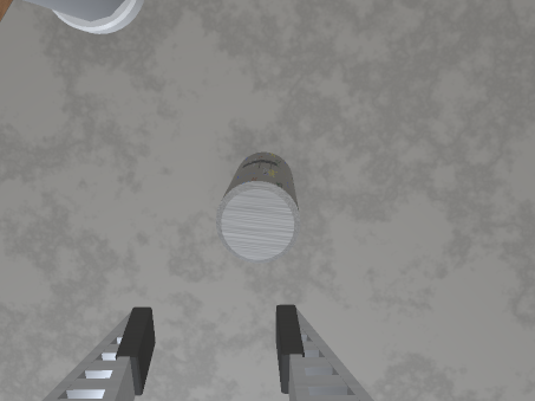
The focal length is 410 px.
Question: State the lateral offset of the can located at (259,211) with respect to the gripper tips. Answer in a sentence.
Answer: The left/right displacement of the can located at (259,211) relative to the tool tip is 2.0 cm to the right.

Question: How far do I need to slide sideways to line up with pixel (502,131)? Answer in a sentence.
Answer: Centering the tool tip on pixel (502,131) calls for a sideways translation of 23.9 cm to the right.

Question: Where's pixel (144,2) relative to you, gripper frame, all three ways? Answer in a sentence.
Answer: I can touch pixel (144,2) with my fingertips by moving 7.9 cm to the left, 10.2 cm up and 28.7 cm forward.

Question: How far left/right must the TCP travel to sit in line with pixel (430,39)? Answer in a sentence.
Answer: Centering the tool tip on pixel (430,39) calls for a sideways translation of 17.3 cm to the right.

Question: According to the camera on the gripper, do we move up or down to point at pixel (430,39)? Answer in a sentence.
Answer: In this camera frame, the fingers aim at pixel (430,39) once they move up.

